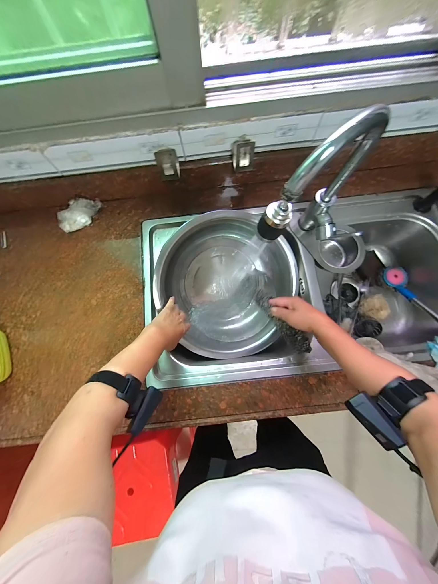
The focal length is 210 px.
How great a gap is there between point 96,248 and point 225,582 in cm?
61.1

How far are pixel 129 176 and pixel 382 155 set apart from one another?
0.64 meters

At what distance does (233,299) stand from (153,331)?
29.7cm

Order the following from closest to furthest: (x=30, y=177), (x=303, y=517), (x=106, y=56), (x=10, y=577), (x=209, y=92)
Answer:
1. (x=10, y=577)
2. (x=303, y=517)
3. (x=106, y=56)
4. (x=209, y=92)
5. (x=30, y=177)

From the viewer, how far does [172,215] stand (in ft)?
1.84

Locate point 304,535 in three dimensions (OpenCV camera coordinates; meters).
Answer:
(0.078, 0.222, 0.188)

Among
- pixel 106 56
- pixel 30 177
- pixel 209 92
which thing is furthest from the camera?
pixel 30 177

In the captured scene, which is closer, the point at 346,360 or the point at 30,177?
the point at 346,360

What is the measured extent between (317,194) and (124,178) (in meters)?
0.46

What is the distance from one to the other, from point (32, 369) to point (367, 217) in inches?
35.58

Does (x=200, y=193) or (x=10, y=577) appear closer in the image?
(x=10, y=577)

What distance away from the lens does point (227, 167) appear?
51.3 cm

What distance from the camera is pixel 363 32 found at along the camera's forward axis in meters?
0.38

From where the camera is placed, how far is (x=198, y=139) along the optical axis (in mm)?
450

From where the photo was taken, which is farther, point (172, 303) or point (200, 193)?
point (200, 193)

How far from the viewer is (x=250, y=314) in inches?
24.61

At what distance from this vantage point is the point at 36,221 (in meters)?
0.57

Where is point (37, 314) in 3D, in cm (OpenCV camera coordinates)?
(-45.2, 5.6, 51.5)

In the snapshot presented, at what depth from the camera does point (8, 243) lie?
0.56 meters

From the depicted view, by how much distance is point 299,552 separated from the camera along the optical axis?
18.0 centimetres

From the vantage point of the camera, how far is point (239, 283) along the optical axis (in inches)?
25.25

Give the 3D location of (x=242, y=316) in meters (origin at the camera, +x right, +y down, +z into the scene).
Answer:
(0.073, 0.076, 0.629)

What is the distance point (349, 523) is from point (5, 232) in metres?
0.89
